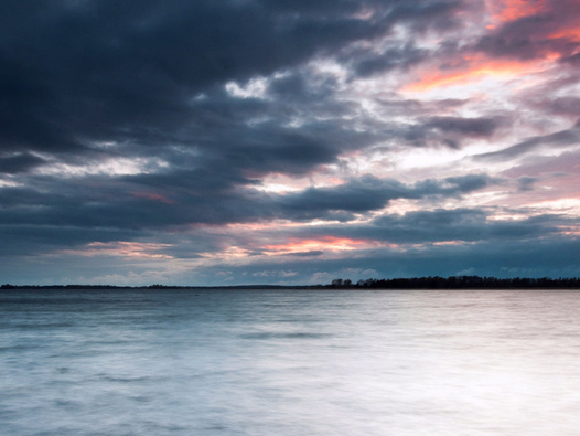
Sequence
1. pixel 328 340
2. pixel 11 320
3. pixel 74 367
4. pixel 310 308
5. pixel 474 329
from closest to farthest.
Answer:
pixel 74 367, pixel 328 340, pixel 474 329, pixel 11 320, pixel 310 308

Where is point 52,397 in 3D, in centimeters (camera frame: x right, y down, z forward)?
(-462, 351, 917)

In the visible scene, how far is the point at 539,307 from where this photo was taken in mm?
61590

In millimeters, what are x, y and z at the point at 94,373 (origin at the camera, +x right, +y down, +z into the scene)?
(-5100, 4075, 12402)

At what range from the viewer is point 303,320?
3774 centimetres

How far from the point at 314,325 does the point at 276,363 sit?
18376 millimetres

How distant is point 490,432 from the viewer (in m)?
7.09

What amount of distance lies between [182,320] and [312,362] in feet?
77.2

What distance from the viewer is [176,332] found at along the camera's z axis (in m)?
25.6

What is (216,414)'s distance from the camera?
26.7ft

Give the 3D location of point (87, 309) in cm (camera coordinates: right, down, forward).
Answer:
(-2312, 1056, 5465)

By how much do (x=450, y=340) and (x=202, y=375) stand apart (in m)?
13.2

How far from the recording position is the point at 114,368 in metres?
13.4

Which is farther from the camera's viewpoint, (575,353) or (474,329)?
(474,329)

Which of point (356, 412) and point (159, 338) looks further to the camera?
point (159, 338)

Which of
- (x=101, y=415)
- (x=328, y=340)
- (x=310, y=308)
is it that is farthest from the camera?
(x=310, y=308)

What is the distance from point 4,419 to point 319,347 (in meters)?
13.2

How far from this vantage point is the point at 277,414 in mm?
8148

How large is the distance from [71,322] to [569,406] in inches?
1232

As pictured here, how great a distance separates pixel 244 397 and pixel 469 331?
19.7 m

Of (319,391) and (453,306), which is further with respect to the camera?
(453,306)

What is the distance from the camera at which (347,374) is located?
41.2 feet

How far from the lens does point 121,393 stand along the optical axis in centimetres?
982
